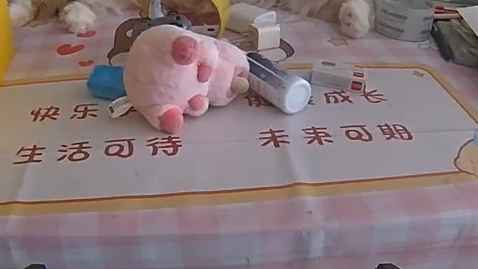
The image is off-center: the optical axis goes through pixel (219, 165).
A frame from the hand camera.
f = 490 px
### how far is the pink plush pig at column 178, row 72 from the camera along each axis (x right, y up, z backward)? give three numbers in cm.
(-2.3, 6.1, -37.4)

